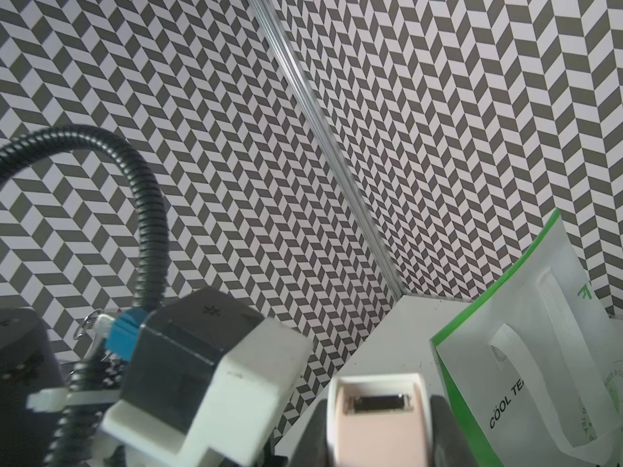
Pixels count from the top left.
How much is the distance from the stapler seen at (x=376, y=455) to the surface at (x=583, y=252) (cm)? Spell it out. Answer: fifty-three centimetres
How much is the distance from the surface at (x=236, y=162) to the surface at (x=307, y=97) (cm)? Spell it out. Answer: twenty-one centimetres
How much is the distance from the surface at (x=204, y=413) to the surface at (x=357, y=401) (cm)? Spell it out. Answer: four centimetres
How much is the distance from the surface at (x=427, y=125) to the surface at (x=372, y=44) (cm)? Spell it out. Answer: sixteen centimetres
What is the depth value of the surface at (x=583, y=252) (cm)? Spell it out. Answer: forty-one centimetres
